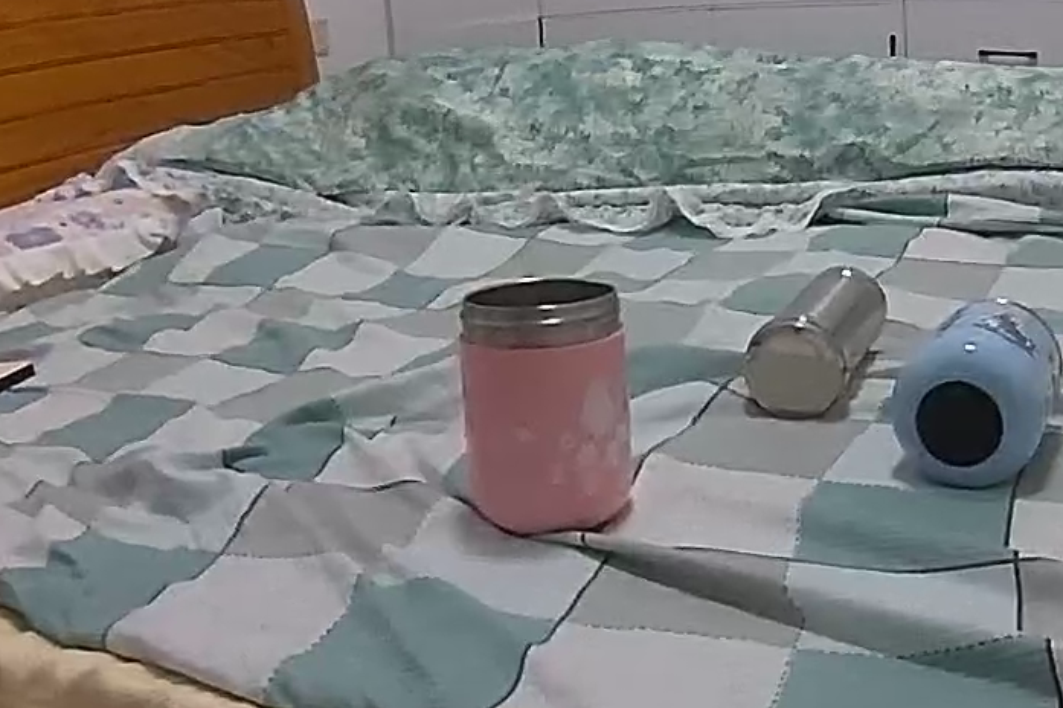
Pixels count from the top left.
Viewing this image upside down (turned, not mirrored), which side of the pink cup at 546,409 is the blue cup at 973,394 on, left or right?
Answer: left
Keeping the pink cup at 546,409 visible while masking the blue cup at 973,394, from which side of the image should a card slide in: left or right?
Answer: right
